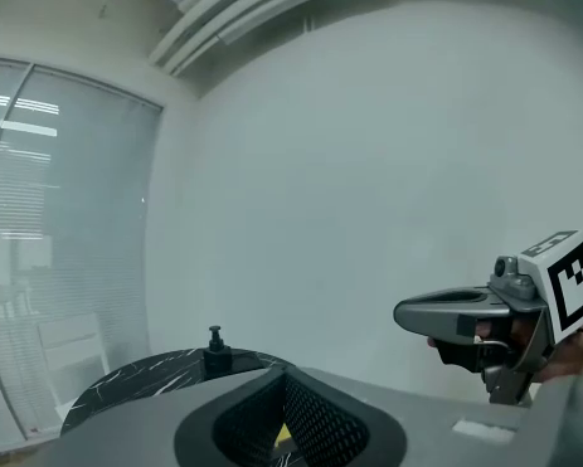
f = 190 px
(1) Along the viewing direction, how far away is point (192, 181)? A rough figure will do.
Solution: 1.32 m
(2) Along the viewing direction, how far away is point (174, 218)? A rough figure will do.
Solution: 1.33 m
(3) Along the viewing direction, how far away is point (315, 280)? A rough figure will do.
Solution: 0.76 m
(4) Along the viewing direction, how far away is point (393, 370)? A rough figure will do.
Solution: 0.55 m
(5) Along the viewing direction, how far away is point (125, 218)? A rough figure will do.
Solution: 1.04 m
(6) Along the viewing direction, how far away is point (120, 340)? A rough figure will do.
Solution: 0.87 m
